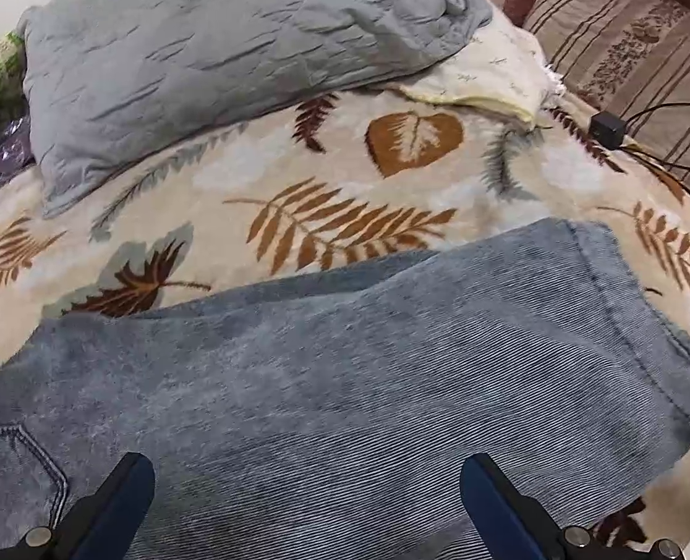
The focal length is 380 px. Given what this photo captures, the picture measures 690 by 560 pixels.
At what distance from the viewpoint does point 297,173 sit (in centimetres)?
35.2

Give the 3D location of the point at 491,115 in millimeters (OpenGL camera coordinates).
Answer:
(189, 217, -431)

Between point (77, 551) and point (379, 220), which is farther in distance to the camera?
point (379, 220)

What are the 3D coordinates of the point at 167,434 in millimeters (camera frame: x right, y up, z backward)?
(-86, -73, -157)

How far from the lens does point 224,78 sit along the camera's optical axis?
1.255 feet

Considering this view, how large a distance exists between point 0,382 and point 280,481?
0.204 meters

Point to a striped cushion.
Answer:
(665,67)

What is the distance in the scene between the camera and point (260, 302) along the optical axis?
215mm

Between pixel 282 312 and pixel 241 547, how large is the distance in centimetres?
12.3

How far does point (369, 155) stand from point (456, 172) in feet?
0.285

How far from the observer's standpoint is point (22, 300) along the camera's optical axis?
0.262 m

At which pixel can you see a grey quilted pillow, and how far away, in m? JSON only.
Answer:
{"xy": [220, 49], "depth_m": 0.366}

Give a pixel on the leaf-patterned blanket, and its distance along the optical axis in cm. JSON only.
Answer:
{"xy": [306, 203], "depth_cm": 31.7}

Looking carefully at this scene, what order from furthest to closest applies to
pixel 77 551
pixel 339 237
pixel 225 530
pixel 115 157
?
pixel 115 157
pixel 339 237
pixel 225 530
pixel 77 551

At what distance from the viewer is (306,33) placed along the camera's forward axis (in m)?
0.387

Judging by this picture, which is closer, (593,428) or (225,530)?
(225,530)

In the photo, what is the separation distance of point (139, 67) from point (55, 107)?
118 mm

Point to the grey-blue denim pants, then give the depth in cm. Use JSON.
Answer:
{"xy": [282, 420], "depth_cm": 15.9}

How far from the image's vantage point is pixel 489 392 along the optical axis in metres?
0.170

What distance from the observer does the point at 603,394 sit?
0.527 feet

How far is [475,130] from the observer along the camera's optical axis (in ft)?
1.354
